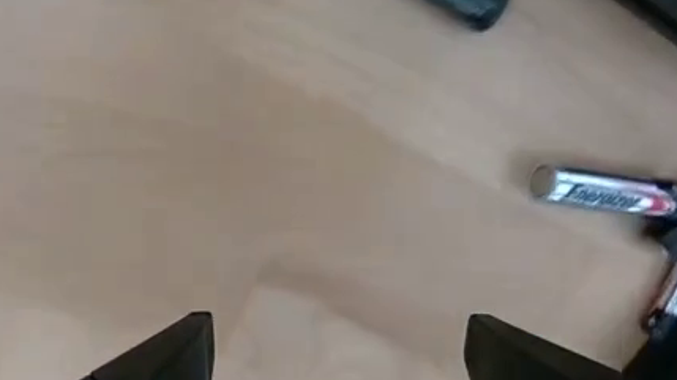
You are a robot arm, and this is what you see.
**Which side would I find the silvery battery on relative to my fingers, left or right? Tell me briefly.**
To bring the tool in line with the silvery battery, nudge it right.

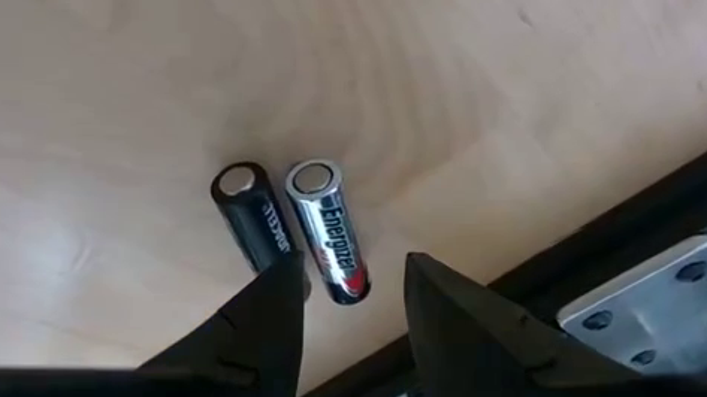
**Which side would I find the black battery at (x=259, y=224) on relative to my fingers, left or right? Tell me briefly.**
To bring the tool in line with the black battery at (x=259, y=224), nudge it left.

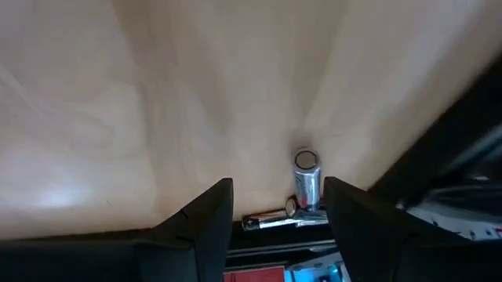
**Which side would I find the silvery battery at (x=306, y=179) on relative to my fingers, left or right? Tell me briefly.**
To bring the tool in line with the silvery battery at (x=306, y=179), nudge it right.

